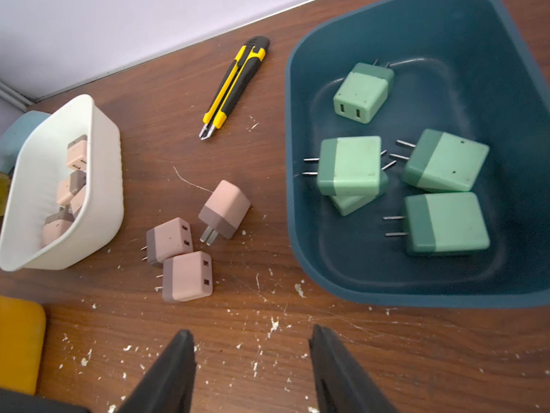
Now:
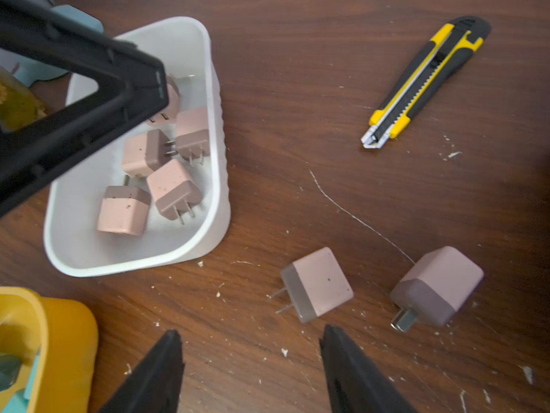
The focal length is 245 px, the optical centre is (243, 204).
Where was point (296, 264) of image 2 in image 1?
[155, 228]
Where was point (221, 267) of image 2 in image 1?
[120, 249]
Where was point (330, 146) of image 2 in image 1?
[186, 146]
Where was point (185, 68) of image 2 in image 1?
[90, 126]
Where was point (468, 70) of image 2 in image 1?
[263, 69]
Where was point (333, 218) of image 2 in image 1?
[186, 192]
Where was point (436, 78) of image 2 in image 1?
[236, 82]
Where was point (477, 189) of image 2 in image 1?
[267, 143]
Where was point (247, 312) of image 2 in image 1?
[135, 271]
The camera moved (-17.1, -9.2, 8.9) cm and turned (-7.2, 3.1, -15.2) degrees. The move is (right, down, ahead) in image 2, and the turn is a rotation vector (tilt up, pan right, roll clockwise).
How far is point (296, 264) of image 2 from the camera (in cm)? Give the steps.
Same point in image 1: (155, 228)
Lens distortion: small
With the camera's turn undone = (155, 228) rotated by (7.2, -3.1, 15.2) degrees = (140, 171)
Parallax in x = 140 - 296 = -156 px
Pixels from centre = 140 - 243 = -103 px
Depth = (focal length * move right - pixels from centre * move ahead) / parallax = (245 * (-17.1) - (-103) * 8.9) / (-156) = (-4189.5 - (-916.7)) / (-156) = -3272.8 / (-156) = 21.0 cm
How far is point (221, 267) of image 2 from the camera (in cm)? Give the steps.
Same point in image 1: (120, 249)
Lens distortion: small
With the camera's turn undone = (120, 249) rotated by (7.2, -3.1, 15.2) degrees = (100, 183)
Parallax in x = 100 - 221 = -121 px
Pixels from centre = 100 - 243 = -143 px
Depth = (focal length * move right - pixels from centre * move ahead) / parallax = (245 * (-17.1) - (-143) * 8.9) / (-121) = (-4189.5 - (-1272.7)) / (-121) = -2916.8 / (-121) = 24.1 cm
